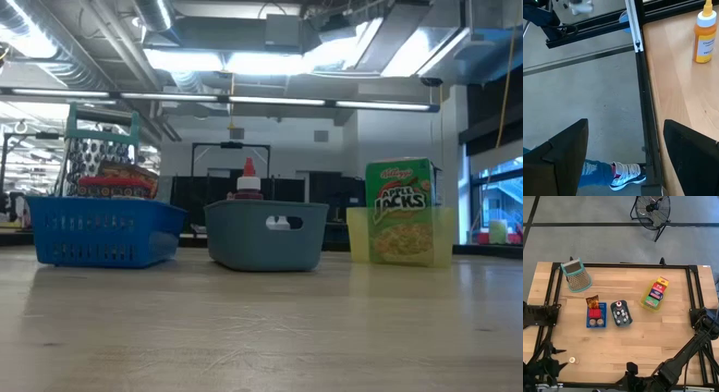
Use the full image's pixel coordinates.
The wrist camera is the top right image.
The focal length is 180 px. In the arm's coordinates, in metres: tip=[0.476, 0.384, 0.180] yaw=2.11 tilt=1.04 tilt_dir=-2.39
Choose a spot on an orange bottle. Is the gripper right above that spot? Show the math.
Orange bottle: pixel (704, 35)
Where the gripper would land: (662, 184)
Gap right in the image: about 0.112 m
Gap up in the image: about 0.212 m
Image right, in the arm's axes = (cos(yaw), sin(yaw)) = (cos(2.11), sin(2.11)) = (-0.513, 0.858)
Image up, in the arm's axes = (-sin(yaw), cos(yaw)) = (-0.858, -0.513)
Move = gap right * image right + gap up * image up = 0.112 * (-0.513, 0.858) + 0.212 * (-0.858, -0.513) = (-0.239, -0.013) m
New position = tip + move = (0.476, 0.384) + (-0.239, -0.013) = (0.237, 0.371) m
Distance to move = sqrt((-0.239)^2 + (-0.013)^2) = 0.239 m
Lined up (within 0.02 m)? 0.239 >= 0.02, so no
